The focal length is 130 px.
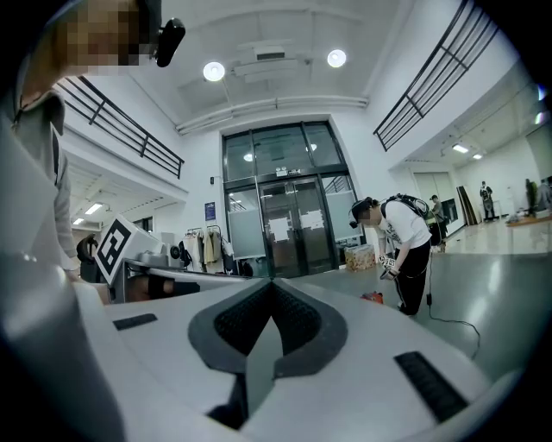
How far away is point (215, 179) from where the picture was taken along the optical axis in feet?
10.91

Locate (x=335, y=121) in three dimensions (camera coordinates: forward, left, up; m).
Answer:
(3.396, -2.001, 2.991)

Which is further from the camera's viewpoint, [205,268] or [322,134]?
[322,134]

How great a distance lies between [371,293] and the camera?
91.4 centimetres

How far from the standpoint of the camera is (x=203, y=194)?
10.773ft

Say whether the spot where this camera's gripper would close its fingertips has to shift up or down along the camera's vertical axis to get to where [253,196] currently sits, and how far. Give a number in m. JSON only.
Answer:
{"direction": "up", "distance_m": 0.576}

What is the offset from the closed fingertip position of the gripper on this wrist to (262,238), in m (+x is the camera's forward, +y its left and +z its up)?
(3.268, 0.246, -0.562)

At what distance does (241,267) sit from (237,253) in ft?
1.30

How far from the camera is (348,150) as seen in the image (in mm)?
3208

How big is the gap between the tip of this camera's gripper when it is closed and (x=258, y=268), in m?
3.52

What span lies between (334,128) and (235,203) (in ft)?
12.79

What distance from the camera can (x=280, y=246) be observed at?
10.781ft

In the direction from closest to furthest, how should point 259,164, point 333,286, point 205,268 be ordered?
point 333,286
point 205,268
point 259,164

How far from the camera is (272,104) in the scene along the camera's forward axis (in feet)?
10.67

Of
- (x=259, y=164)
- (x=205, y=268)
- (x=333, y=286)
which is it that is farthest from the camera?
(x=259, y=164)

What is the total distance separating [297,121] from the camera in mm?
3759

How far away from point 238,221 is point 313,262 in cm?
226.9

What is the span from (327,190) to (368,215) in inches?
103.04

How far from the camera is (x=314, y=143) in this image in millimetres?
3765

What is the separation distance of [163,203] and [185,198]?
0.87 m

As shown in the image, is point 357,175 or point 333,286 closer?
point 333,286

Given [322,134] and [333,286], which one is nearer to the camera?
[333,286]

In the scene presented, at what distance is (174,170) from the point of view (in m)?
3.17

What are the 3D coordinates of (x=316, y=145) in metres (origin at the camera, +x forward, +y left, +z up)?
(3.755, -1.425, 2.223)

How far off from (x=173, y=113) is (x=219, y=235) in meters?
4.09

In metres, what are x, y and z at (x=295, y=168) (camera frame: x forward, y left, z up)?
(3.651, -0.674, 1.354)

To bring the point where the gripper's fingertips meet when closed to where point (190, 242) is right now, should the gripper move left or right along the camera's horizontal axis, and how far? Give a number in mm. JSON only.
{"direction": "left", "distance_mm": 1936}
